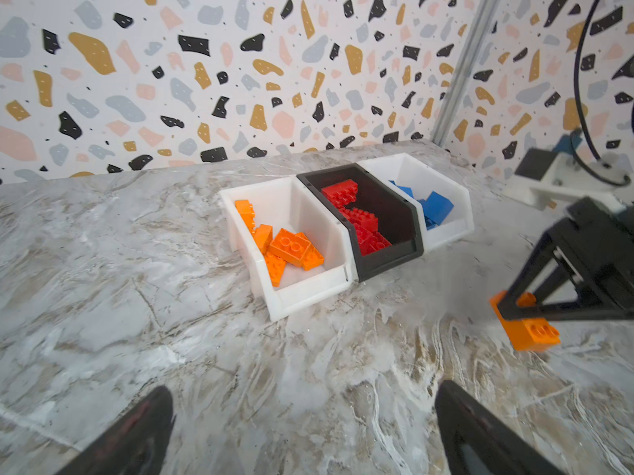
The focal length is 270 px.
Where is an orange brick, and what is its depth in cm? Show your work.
Location: (290, 247)
Endpoints: (273, 239), (305, 255)
Apparent size = √((305 - 273)² + (255 - 239)²) = 36 px
Physical size ≈ 5.0 cm
Distance = focal length × physical size / apparent size = 270 × 5.0 / 36 = 37.5 cm
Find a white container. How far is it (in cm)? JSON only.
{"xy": [285, 205], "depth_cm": 43.0}
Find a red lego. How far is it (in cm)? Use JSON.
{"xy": [341, 192], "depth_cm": 44.0}
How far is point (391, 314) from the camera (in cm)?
34.3
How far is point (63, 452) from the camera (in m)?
0.219
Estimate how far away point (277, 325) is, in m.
0.318
